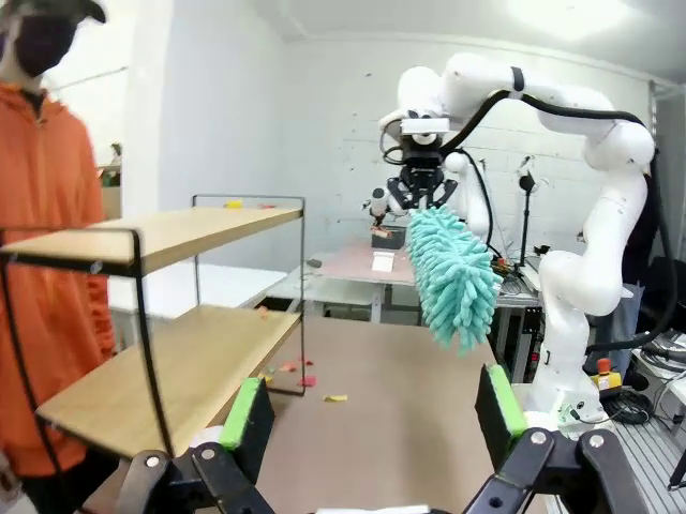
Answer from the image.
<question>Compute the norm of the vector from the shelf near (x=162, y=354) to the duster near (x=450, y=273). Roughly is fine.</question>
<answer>39 cm</answer>
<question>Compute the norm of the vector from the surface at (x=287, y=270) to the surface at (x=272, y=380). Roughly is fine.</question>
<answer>309 cm</answer>
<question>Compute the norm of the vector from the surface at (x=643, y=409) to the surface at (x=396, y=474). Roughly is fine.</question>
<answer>77 cm</answer>
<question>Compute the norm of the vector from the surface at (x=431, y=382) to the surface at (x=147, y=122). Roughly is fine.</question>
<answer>188 cm</answer>
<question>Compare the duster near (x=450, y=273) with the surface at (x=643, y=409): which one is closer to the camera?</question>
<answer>The duster near (x=450, y=273)</answer>
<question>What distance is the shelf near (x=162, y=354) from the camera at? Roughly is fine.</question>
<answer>47 cm</answer>
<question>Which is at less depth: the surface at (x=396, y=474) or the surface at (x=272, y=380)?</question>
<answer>The surface at (x=396, y=474)</answer>
